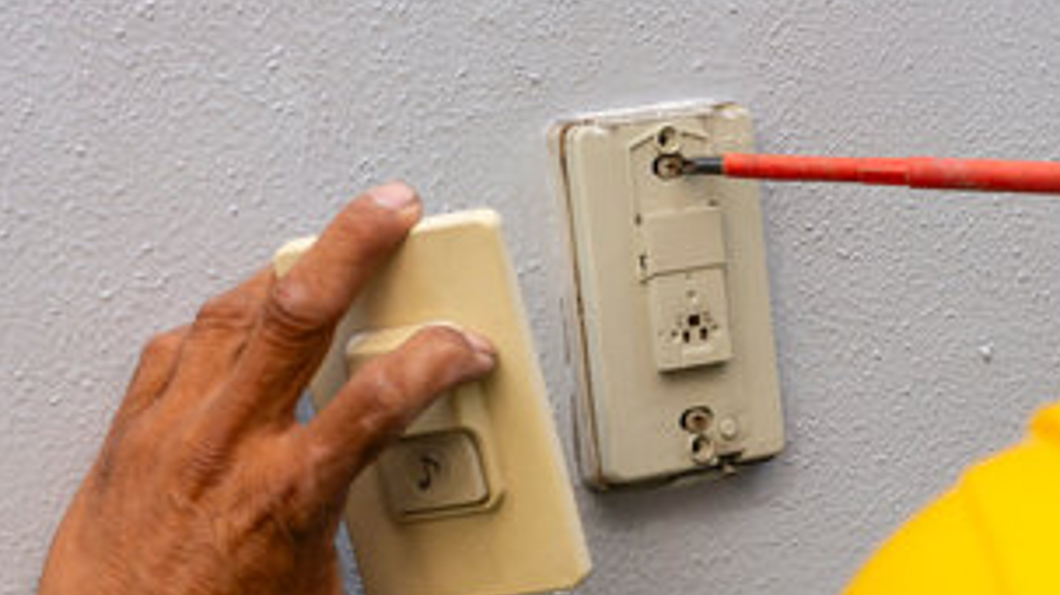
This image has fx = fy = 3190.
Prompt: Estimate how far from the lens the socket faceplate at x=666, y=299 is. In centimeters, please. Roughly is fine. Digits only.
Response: 102

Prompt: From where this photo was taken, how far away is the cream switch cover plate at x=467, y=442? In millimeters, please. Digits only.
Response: 976

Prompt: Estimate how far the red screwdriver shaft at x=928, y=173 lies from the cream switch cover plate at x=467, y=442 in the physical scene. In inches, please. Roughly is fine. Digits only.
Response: 7

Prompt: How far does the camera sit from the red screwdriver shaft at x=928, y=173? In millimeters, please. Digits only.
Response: 1001

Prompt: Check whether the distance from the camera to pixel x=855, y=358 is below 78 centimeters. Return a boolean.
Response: False

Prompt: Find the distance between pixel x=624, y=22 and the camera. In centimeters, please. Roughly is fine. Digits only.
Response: 101

